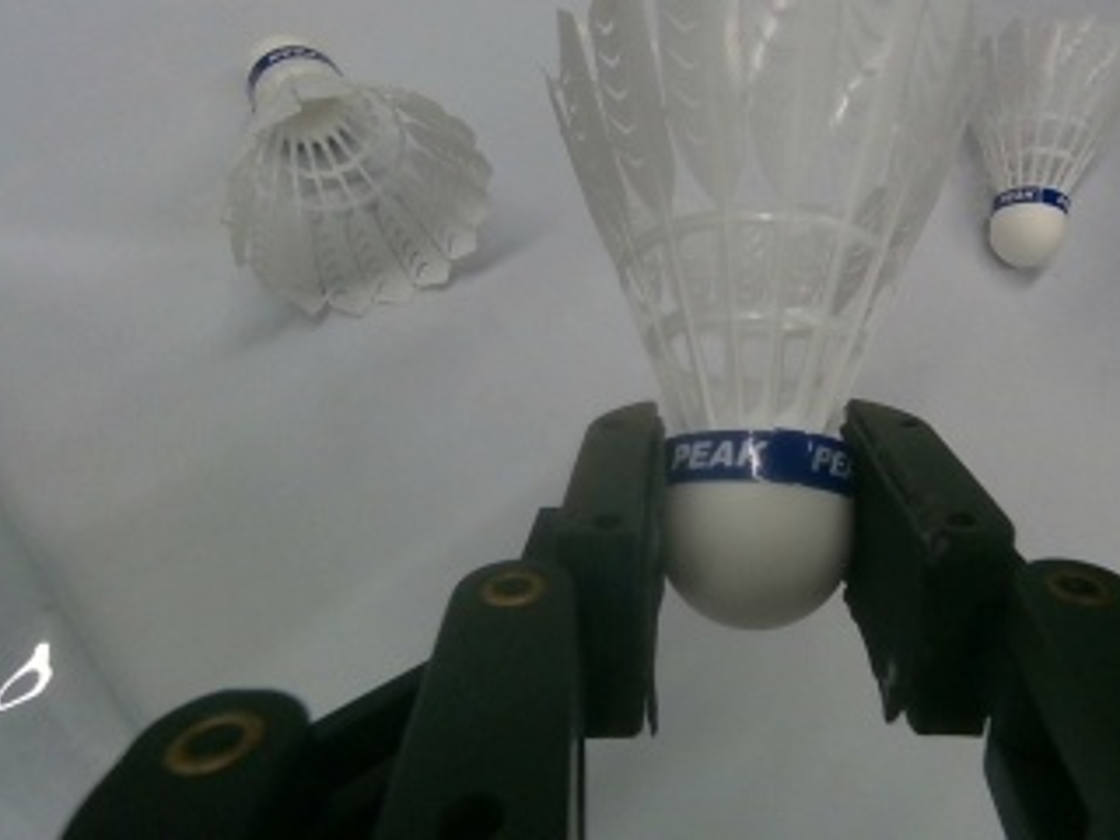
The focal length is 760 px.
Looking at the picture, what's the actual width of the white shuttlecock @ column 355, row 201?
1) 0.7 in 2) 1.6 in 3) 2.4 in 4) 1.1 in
3
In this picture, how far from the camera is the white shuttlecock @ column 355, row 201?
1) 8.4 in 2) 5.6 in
1
